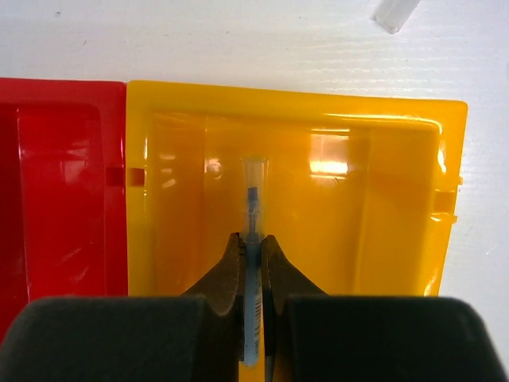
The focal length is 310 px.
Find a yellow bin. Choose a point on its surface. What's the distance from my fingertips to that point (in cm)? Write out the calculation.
Where the fingertips would meet: at (254, 242), depth ≈ 14.9 cm
Yellow bin: at (363, 181), depth ≈ 18.1 cm
Forward = object depth - fingertip depth = 18.1 - 14.9 = 3.2 cm
Right of the fingertips ≈ 6.2 cm
Down from the fingertips ≈ -3.0 cm
Straight-line distance = √(forward² + right² + down²) = √(3.2² + 6.2² + (-3.0)²) = 7.6 cm
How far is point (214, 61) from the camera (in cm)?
18.2
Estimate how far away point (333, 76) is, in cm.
17.8
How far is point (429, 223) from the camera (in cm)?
11.2
